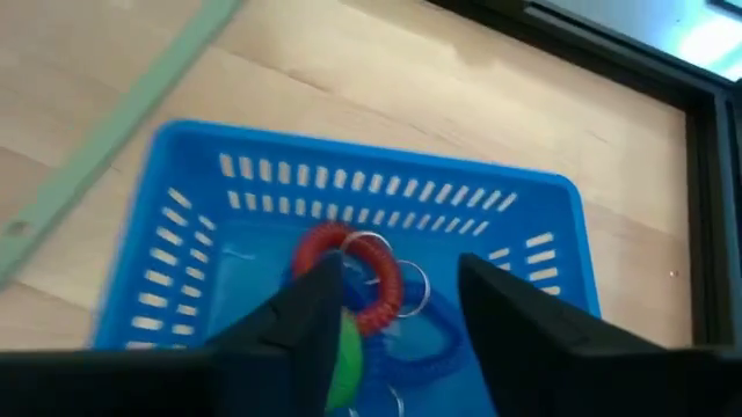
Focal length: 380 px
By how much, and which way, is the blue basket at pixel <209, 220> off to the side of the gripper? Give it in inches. Left 3.0 in
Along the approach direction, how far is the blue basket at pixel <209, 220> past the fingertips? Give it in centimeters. 4.5 cm
